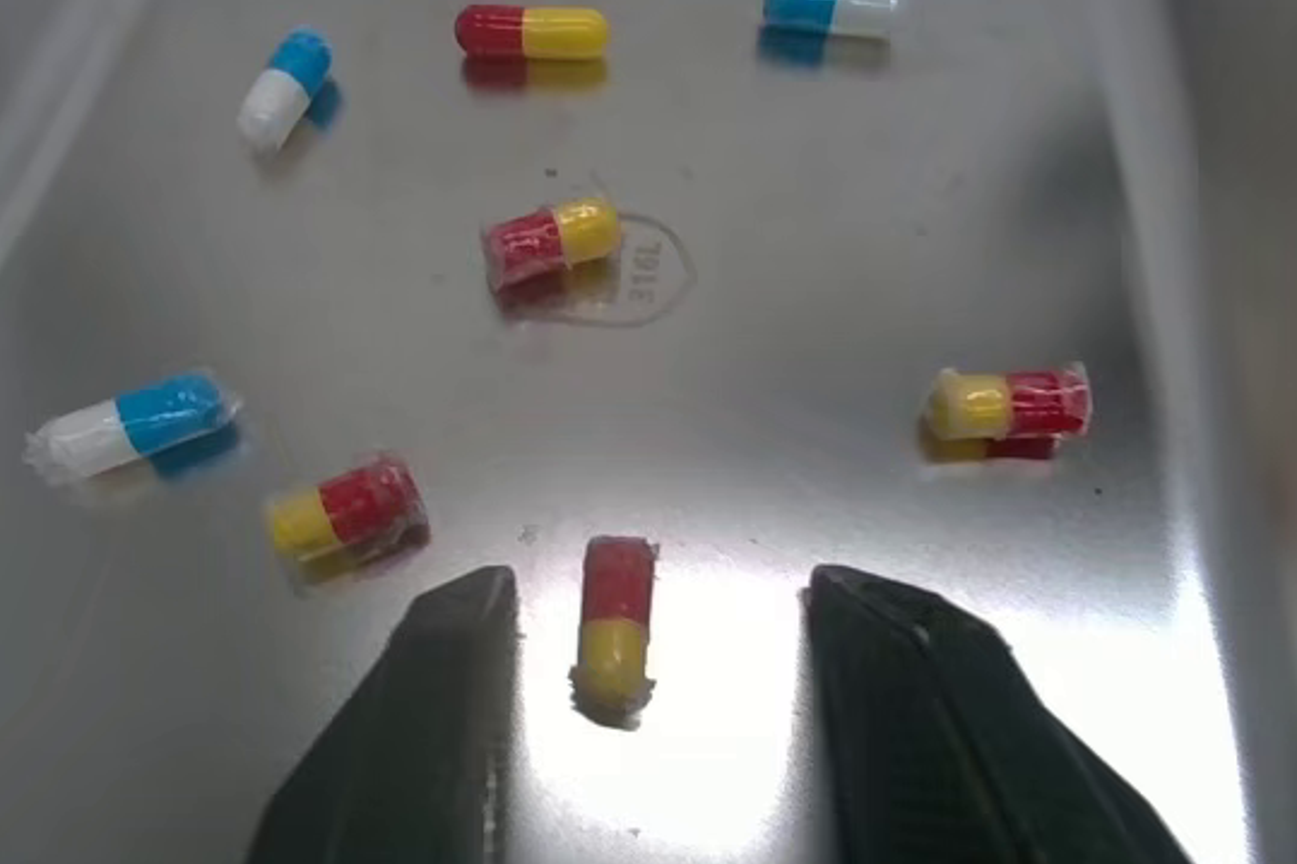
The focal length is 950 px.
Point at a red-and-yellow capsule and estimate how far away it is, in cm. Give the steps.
Pixel: (489, 30)
Edges: (455, 30), (607, 35)
Span in the image = sqrt((607 - 455)^2 + (35 - 30)^2) = 152 px
Physical span: about 2.2 cm
Distance = focal length * physical span / span in the image = 950 * 2.2 / 152 = 13.8 cm
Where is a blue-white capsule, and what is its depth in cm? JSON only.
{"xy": [804, 1], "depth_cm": 13.9}
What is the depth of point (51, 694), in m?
0.098
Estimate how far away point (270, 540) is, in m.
0.106
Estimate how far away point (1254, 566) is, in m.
0.097
